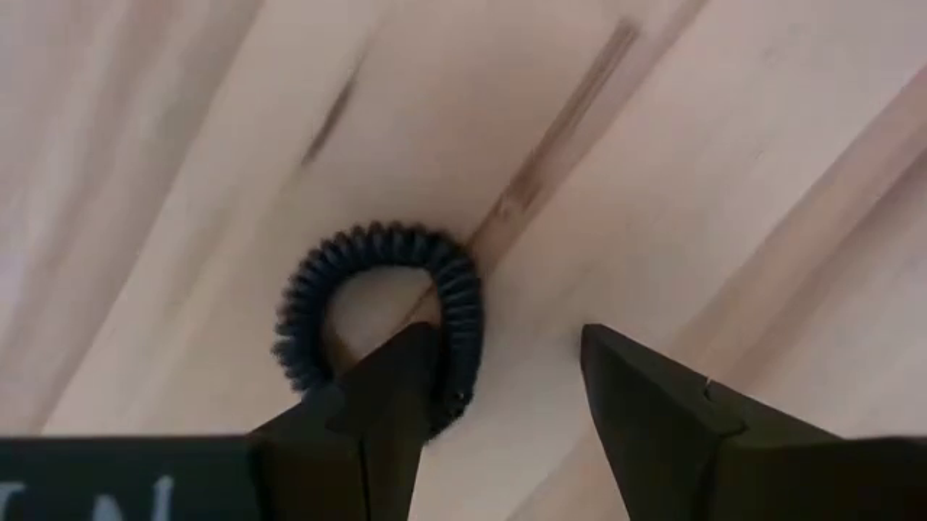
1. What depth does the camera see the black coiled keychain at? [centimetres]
10.2
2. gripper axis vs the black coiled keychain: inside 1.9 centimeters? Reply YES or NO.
NO
